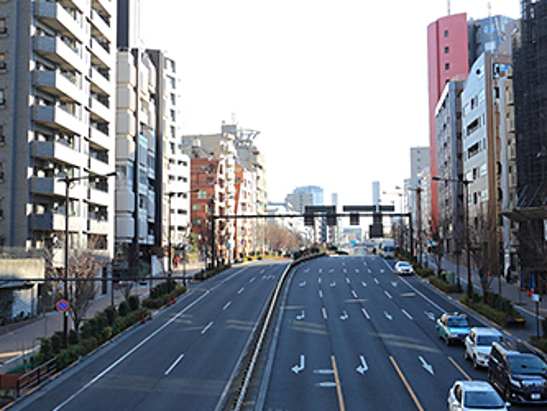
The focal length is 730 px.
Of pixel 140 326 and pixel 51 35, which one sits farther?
pixel 51 35

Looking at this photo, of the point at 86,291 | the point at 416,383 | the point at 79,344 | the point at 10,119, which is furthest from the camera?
the point at 10,119

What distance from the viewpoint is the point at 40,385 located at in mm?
34969

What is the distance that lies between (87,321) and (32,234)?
20.5 meters

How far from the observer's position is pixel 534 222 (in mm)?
70728

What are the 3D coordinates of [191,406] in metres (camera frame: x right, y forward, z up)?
(-3.23, 30.02, -7.98)

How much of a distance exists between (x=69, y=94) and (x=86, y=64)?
6713 mm

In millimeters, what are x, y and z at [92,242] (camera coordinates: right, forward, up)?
(-17887, 74475, -3593)

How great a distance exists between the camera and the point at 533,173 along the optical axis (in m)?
72.7

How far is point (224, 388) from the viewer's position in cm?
3313

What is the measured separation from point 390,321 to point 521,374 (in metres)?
21.7

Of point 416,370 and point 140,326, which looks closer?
point 416,370

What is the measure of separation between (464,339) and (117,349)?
2000cm

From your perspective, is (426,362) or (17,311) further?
(17,311)

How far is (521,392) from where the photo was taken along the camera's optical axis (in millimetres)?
28678

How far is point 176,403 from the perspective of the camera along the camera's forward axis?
3066 centimetres

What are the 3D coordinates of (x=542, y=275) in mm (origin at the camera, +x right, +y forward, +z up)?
(24824, 66632, -6425)

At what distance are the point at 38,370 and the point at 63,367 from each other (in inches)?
121

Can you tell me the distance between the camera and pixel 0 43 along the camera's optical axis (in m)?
62.8

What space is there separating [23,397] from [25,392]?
1.65 ft

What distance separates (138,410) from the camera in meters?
29.8

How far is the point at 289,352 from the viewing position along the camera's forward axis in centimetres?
4040

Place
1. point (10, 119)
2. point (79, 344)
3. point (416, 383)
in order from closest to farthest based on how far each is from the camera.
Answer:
point (416, 383) < point (79, 344) < point (10, 119)
